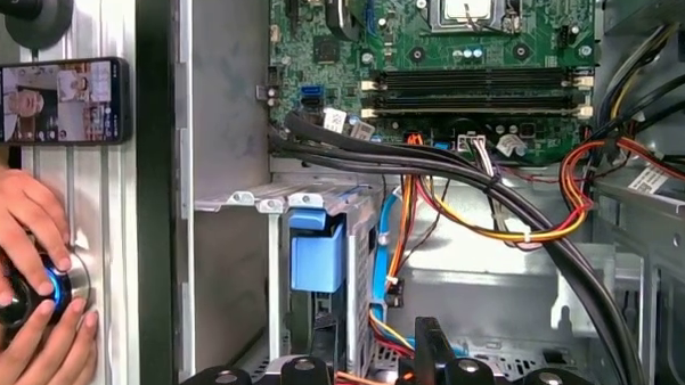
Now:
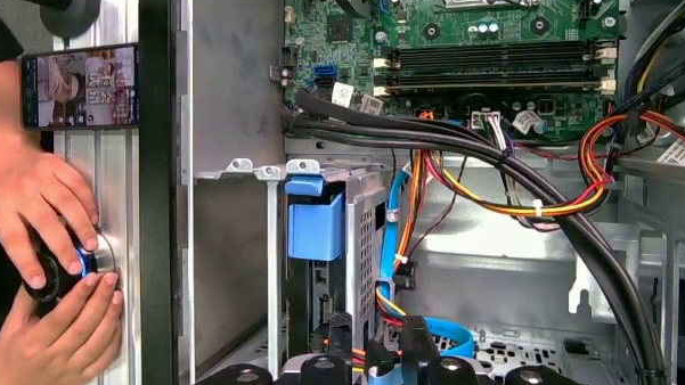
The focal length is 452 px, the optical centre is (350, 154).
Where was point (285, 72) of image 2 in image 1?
[271, 92]
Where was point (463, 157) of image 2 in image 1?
[449, 179]
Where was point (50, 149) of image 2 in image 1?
[18, 165]
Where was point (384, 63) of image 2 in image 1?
[372, 85]
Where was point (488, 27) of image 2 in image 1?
[472, 52]
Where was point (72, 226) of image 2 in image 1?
[43, 244]
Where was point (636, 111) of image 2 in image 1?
[613, 138]
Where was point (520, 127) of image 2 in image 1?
[503, 149]
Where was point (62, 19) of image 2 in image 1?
[30, 30]
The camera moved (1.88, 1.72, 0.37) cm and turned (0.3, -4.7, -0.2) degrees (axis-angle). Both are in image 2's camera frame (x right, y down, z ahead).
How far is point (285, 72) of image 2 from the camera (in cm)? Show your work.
In image 1: (271, 92)
Lens distortion: small
Without the rotation = (271, 92) rotated by (-0.3, 4.7, 0.2) degrees = (309, 95)
Shift in x = 309 - 285 = 24 px
Pixels from centre = 309 - 350 = -41 px
Depth = (focal length * move right - pixels from centre * move ahead) / shift = (452 * 1.88 - (-41) * 0.37) / 24 = (849.76 - (-15.17)) / 24 = 864.93 / 24 = 36.0 cm
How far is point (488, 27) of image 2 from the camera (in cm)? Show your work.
In image 1: (472, 52)
Lens distortion: small
Without the rotation = (472, 52) rotated by (-0.3, 4.7, 0.2) degrees = (513, 52)
Shift in x = 513 - 488 = 25 px
Pixels from centre = 513 - 350 = 163 px
Depth = (focal length * move right - pixels from centre * move ahead) / shift = (452 * 1.88 - 163 * 0.37) / 25 = (849.76 - 60.31) / 25 = 789.45 / 25 = 31.6 cm
